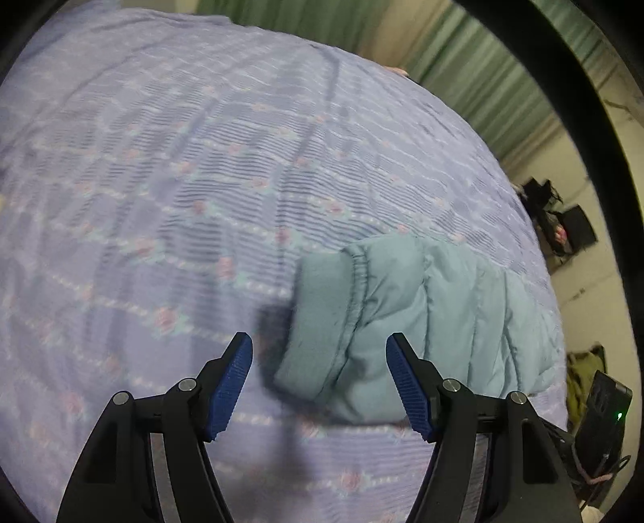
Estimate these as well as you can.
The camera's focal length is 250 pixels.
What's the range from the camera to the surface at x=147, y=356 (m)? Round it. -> It's 0.14 meters away.
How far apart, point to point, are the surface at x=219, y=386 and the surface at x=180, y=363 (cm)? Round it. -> ~10 centimeters
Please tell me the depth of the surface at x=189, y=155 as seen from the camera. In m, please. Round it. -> The camera is 0.21 meters from the surface at x=189, y=155.
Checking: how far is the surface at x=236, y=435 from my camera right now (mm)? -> Around 135 millimeters.
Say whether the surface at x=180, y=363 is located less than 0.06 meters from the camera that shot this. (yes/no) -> no
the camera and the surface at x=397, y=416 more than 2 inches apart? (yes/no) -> yes
